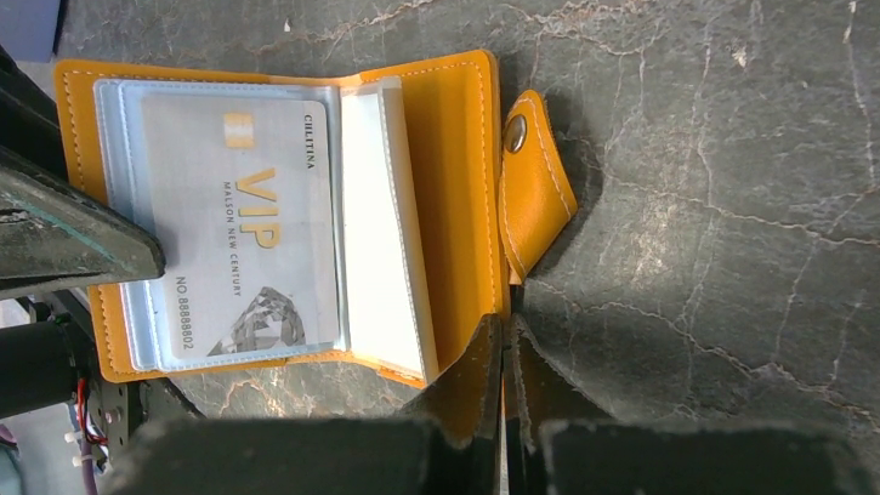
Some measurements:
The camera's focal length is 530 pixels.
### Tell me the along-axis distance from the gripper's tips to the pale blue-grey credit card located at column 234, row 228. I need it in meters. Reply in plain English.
Projected onto the approach axis, the distance from the fingertips to the pale blue-grey credit card located at column 234, row 228 comes to 0.033 m.

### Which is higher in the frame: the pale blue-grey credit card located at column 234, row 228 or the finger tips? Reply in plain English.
The pale blue-grey credit card located at column 234, row 228 is higher in the frame.

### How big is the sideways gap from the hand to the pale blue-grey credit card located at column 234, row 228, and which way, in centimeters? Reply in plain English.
Measured sideways from the fingers, the position of the pale blue-grey credit card located at column 234, row 228 is 8.6 cm left.

